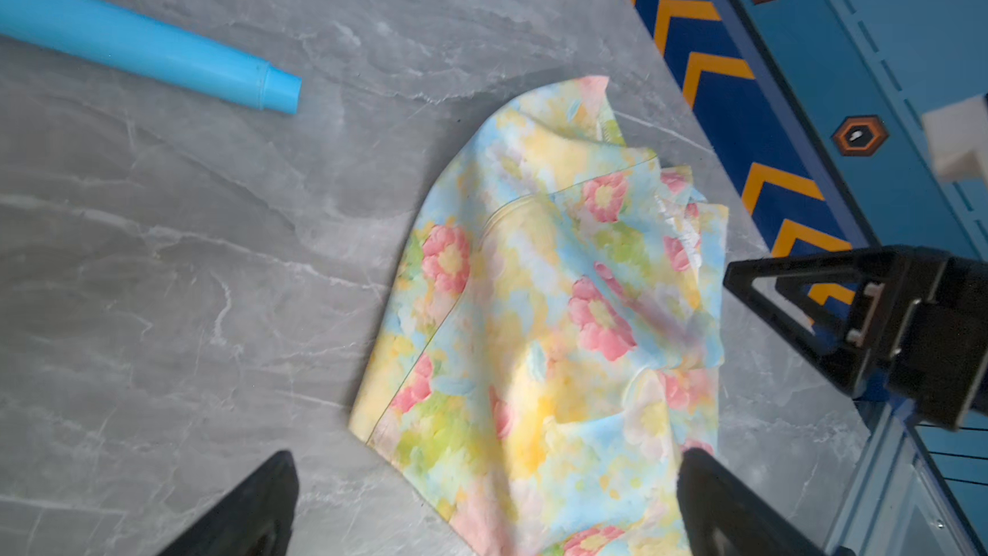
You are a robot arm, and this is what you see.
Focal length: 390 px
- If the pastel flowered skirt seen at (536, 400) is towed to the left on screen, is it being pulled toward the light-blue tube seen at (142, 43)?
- yes
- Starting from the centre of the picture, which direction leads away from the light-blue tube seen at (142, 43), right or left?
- right
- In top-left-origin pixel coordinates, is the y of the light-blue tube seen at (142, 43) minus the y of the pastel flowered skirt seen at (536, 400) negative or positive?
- negative
